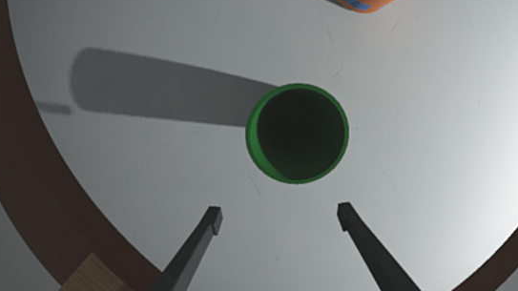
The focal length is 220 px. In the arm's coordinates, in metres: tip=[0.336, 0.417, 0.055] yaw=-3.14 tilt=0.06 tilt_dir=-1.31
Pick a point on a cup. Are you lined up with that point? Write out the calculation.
Cup: pixel (297, 134)
Going straight down, the gripper lands at: (279, 146)
Error right in the image ≈ 0.019 m
Error up in the image ≈ 0.019 m
Image right, in the arm's axes = (cos(yaw), sin(yaw)) = (cos(-3.14), sin(-3.14)) = (-1.000, -0.002)
Image up, in the arm's axes = (-sin(yaw), cos(yaw)) = (0.002, -1.000)
Move = error right × image right + error up × image up = 0.019 × (-1.000, -0.002) + 0.019 × (0.002, -1.000) = (-0.019, -0.019) m
New position = tip + move = (0.336, 0.417) + (-0.019, -0.019) = (0.317, 0.398) m
Distance to move = √((-0.019)² + (-0.019)²) = 0.027 m
Lined up (within 0.02 m)? 0.027 ≥ 0.02, so no
